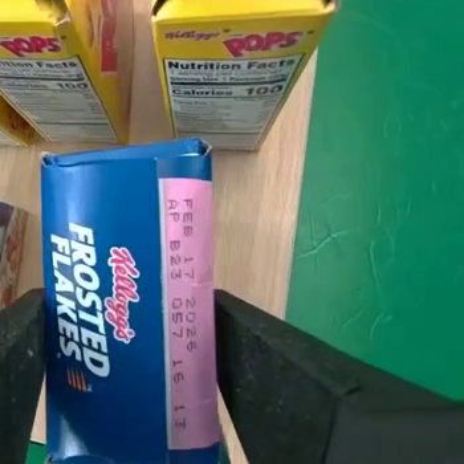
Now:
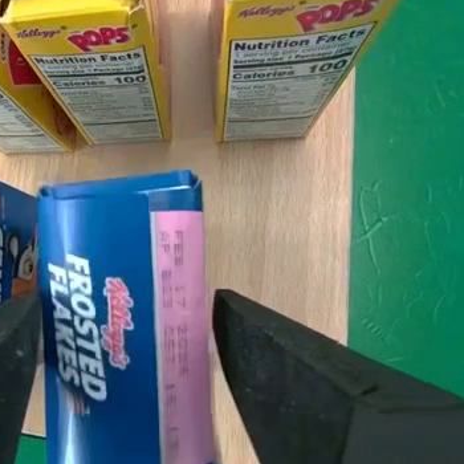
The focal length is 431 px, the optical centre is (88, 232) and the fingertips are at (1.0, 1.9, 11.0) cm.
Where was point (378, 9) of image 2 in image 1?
[302, 43]
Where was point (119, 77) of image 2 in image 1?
[61, 83]
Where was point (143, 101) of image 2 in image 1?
[91, 106]
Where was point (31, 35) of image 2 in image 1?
out of view
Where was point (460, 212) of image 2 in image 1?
[405, 235]
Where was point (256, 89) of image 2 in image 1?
[198, 105]
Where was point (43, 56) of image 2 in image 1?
out of view
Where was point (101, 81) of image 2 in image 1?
[43, 85]
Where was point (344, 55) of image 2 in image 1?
[278, 80]
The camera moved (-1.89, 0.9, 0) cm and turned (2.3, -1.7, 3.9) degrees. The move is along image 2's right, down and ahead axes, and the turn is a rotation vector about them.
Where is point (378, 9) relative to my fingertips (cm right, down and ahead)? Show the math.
In image 1: (302, 43)
Lens distortion: small
Corrected for the turn = (302, 43) rotated by (-2.3, 1.7, -3.9) degrees = (301, 46)
Disparity in x = 301 - 378 = -77 px
Pixels from centre = 301 - 88 = 213 px
Depth = (focal length * move right - pixels from centre * move ahead) / disparity = (431 * (-1.89) - 213 * 0) / (-77) = (-814.59 - 0) / (-77) = -814.59 / (-77) = 10.6 cm
Right of the camera = (x - centre x) * depth / focal length = (378 - 88) * 10.6 / 431 = 7.1 cm
Down from the camera = (y - centre y) * depth / focal length = (9 - 232) * 10.6 / 431 = -5.5 cm
From the fingertips = (right, down, depth) - fingertips = (7.1, -5.5, 10.6) - (1.0, 1.9, 11.0) = (6.1, -7.4, -0.4) cm
Between the fingers? no
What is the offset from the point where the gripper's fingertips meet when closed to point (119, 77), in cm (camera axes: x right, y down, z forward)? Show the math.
In image 1: (61, 83)
Lens distortion: small
Corrected for the turn = (61, 83) rotated by (-2.3, 1.7, -3.9) degrees = (65, 104)
Disparity in x = 65 - 119 = -54 px
Pixels from centre = 65 - 88 = -23 px
Depth = (focal length * move right - pixels from centre * move ahead) / disparity = (431 * (-1.89) - (-23) * 0) / (-54) = (-814.59 - 0) / (-54) = -814.59 / (-54) = 15.1 cm
Right of the camera = (x - centre x) * depth / focal length = (119 - 88) * 15.1 / 431 = 1.1 cm
Down from the camera = (y - centre y) * depth / focal length = (77 - 232) * 15.1 / 431 = -5.4 cm
From the fingertips = (right, down, depth) - fingertips = (1.1, -5.4, 15.1) - (1.0, 1.9, 11.0) = (0.1, -7.3, 4.1) cm
Between the fingers? no
